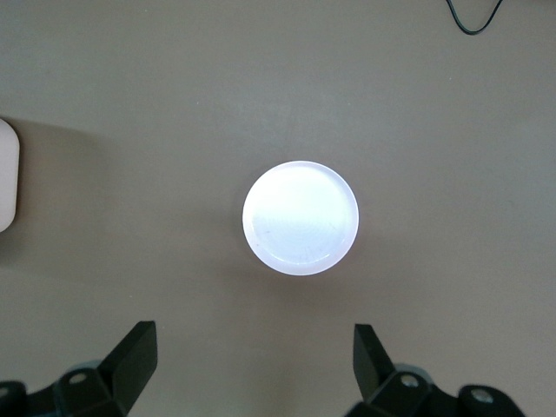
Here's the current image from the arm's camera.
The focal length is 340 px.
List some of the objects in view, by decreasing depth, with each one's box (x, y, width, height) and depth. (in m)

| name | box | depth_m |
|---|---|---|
| white plastic object | [242, 161, 117, 114] | 0.551 |
| white plastic object | [0, 119, 19, 113] | 0.535 |

